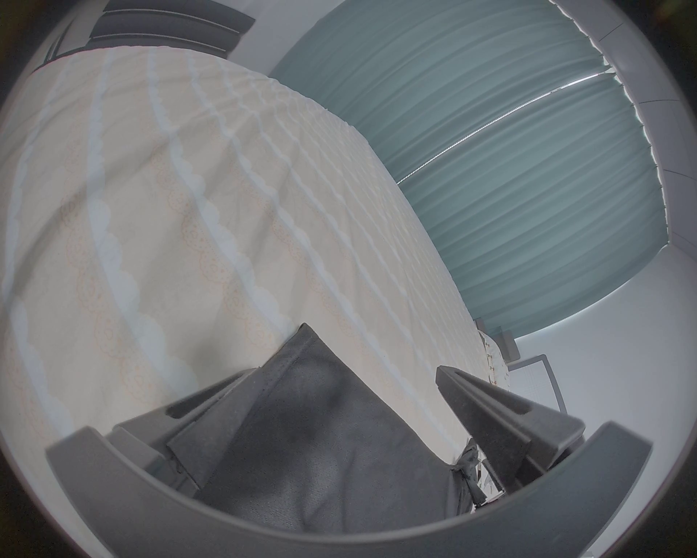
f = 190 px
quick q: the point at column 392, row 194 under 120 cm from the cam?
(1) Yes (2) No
(1)
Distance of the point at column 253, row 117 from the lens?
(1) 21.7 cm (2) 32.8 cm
(1)
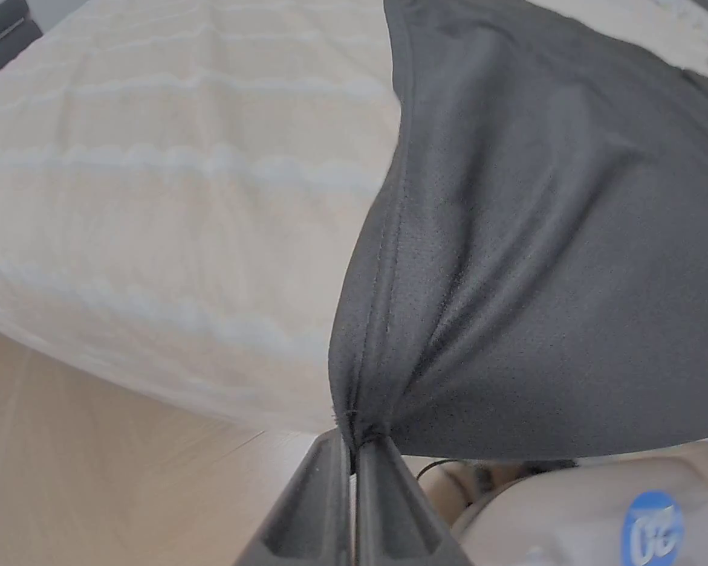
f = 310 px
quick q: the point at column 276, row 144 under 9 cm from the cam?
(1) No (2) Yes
(1)
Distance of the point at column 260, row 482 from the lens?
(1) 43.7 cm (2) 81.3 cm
(1)
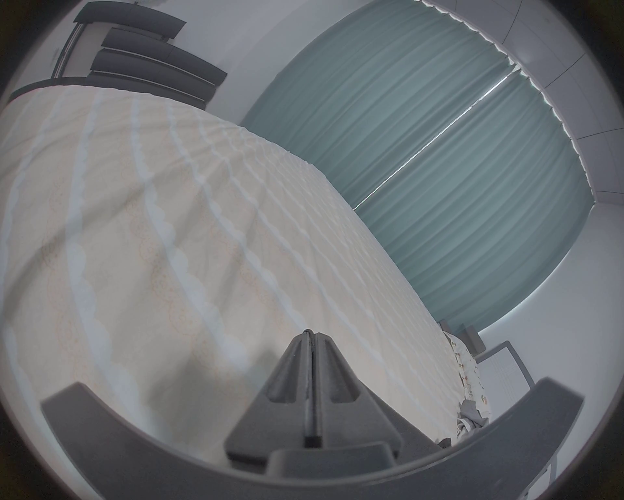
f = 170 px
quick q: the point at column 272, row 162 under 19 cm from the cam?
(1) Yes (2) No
(2)
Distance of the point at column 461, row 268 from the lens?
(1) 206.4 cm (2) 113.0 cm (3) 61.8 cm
(2)
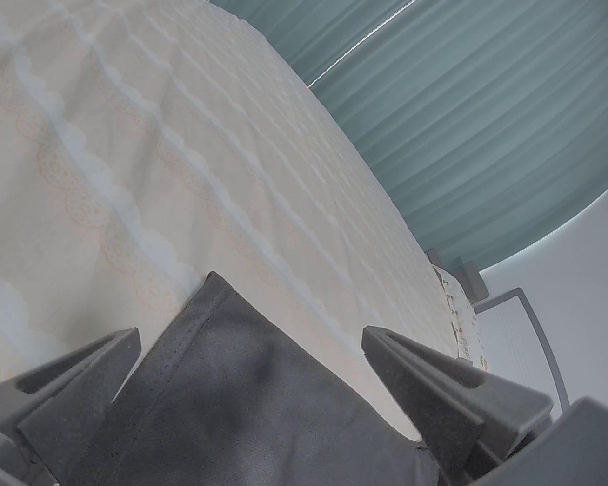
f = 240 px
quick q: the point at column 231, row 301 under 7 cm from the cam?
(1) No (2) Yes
(1)
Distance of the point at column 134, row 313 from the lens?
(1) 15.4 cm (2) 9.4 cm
(2)
